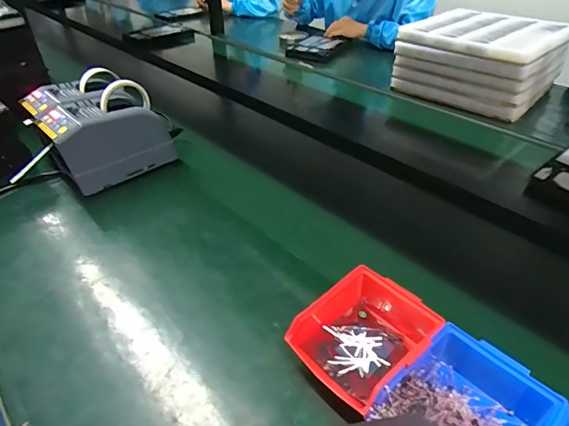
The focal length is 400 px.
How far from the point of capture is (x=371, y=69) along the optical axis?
137.3 cm

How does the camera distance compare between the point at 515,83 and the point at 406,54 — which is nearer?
the point at 515,83

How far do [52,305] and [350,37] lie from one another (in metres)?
1.263

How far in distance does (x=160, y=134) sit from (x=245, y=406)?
0.532 metres

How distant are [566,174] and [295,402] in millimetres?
636

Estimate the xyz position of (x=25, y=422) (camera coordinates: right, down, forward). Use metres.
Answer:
(-0.277, 0.224, 0.423)

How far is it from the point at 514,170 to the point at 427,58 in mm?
370

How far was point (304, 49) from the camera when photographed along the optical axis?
133.4 centimetres

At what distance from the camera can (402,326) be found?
0.484 m

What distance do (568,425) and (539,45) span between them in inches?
34.19

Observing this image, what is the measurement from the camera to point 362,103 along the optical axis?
5.274ft

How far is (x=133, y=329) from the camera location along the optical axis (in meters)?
0.509

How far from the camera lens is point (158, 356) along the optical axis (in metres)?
0.480

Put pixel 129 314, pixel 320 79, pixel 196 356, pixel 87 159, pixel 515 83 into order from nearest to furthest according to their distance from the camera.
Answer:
pixel 196 356
pixel 129 314
pixel 87 159
pixel 515 83
pixel 320 79

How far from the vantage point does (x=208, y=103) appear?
5.483 ft

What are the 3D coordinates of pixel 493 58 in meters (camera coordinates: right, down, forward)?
(0.493, -0.364, 0.933)

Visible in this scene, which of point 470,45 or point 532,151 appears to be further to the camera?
point 532,151

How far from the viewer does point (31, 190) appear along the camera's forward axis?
0.772 meters

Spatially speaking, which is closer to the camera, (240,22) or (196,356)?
(196,356)

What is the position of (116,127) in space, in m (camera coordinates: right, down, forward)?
(-0.300, -0.154, 0.709)

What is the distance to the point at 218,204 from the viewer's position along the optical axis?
2.251 feet

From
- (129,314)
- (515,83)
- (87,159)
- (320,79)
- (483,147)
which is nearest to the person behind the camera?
(129,314)

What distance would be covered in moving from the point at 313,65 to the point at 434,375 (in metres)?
1.029
